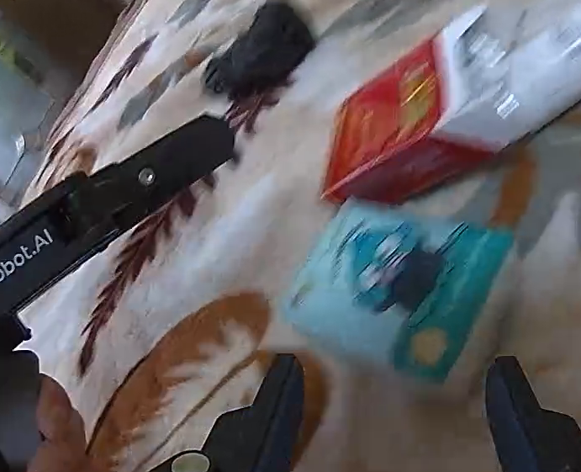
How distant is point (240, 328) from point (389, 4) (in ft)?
0.683

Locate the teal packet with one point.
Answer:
[401,294]

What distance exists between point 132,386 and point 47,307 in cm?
16.4

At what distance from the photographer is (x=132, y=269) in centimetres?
31.7

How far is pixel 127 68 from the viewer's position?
59.6 centimetres

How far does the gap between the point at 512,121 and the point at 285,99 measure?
0.163m

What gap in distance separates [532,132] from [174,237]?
0.207 m

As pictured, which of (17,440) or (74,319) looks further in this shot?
(74,319)

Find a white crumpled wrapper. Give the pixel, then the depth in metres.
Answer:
(569, 50), 0.154 metres

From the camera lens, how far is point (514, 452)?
0.278 feet

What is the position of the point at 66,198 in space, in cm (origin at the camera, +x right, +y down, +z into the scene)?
(-6.0, -0.9, 12.8)

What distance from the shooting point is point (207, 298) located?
25.5cm

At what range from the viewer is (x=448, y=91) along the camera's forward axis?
0.566 ft

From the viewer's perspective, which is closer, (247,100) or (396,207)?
(396,207)

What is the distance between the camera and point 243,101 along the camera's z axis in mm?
331

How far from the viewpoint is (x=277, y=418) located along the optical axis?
95mm

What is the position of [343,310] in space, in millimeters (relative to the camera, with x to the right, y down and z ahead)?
(18, 25, 172)

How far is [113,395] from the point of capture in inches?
10.40

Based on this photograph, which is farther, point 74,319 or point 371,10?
point 74,319
